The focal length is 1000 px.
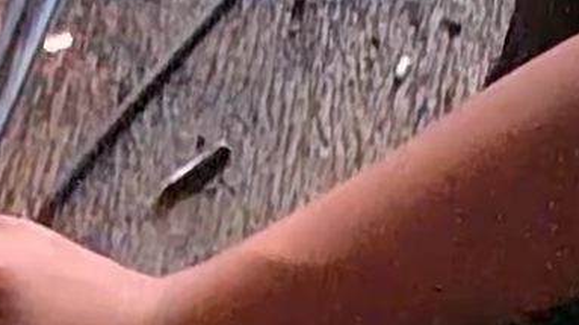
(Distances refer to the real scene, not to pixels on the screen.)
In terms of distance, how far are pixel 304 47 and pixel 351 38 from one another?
0.133 ft

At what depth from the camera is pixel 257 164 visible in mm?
815

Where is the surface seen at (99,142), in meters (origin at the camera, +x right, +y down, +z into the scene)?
(-0.149, -0.017, 0.825)

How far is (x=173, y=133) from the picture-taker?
32.58 inches

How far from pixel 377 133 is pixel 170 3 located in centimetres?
21.9

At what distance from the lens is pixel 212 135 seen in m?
0.828

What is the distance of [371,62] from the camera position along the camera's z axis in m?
0.846

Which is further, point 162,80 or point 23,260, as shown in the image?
point 162,80

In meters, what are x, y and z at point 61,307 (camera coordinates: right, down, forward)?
(-0.080, 0.051, 0.379)

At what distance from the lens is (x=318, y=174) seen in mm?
806

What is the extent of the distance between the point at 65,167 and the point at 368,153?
236 millimetres

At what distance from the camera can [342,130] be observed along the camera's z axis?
821 millimetres

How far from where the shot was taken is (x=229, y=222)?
0.792 metres

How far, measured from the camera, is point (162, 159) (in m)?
0.818

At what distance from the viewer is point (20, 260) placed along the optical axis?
1.252 ft

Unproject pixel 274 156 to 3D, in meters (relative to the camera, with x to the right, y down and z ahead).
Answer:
(-0.011, -0.005, 0.816)

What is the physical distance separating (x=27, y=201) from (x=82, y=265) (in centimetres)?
42.8

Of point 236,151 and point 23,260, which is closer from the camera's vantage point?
point 23,260

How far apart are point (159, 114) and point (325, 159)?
0.141 m

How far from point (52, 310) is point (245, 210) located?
0.421 m

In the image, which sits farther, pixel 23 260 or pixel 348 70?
pixel 348 70
